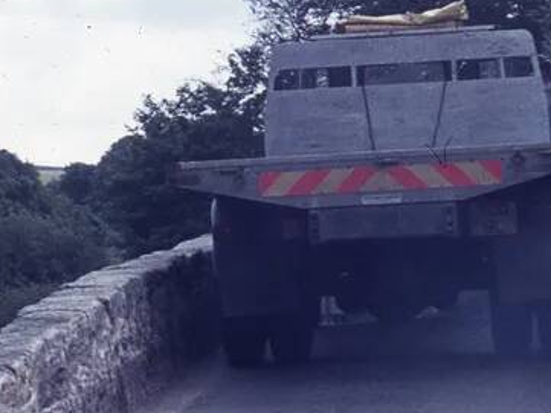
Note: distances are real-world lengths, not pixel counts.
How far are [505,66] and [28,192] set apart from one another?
52827 mm

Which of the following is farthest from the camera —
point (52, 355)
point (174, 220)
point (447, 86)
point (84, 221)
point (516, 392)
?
point (84, 221)

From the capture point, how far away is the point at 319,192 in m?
12.8

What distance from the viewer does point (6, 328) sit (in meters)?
10.3

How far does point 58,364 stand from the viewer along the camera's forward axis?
9.98 m

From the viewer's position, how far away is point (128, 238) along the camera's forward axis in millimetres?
37503

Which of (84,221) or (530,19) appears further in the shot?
(84,221)

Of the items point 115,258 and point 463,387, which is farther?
point 115,258

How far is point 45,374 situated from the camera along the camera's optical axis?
9.59m

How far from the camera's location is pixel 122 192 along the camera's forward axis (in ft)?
120

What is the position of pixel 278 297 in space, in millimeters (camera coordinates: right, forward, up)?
(23, 13567, -682)

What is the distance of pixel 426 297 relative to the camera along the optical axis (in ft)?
46.6

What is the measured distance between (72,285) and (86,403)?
6.87 ft

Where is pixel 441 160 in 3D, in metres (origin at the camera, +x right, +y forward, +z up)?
(1.15, 12.58, 0.32)

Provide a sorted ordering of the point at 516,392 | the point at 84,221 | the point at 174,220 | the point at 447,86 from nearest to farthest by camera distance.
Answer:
the point at 516,392 → the point at 447,86 → the point at 174,220 → the point at 84,221

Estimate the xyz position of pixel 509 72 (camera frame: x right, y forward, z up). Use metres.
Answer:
(1.93, 15.05, 1.11)

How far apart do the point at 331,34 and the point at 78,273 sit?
36390 millimetres

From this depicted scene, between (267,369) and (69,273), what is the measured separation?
128ft

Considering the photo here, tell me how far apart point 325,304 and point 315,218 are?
6.28 metres

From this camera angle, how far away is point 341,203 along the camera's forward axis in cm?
1277

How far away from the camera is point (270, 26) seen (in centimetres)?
4063

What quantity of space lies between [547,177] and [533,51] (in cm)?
285

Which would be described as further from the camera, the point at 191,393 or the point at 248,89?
the point at 248,89
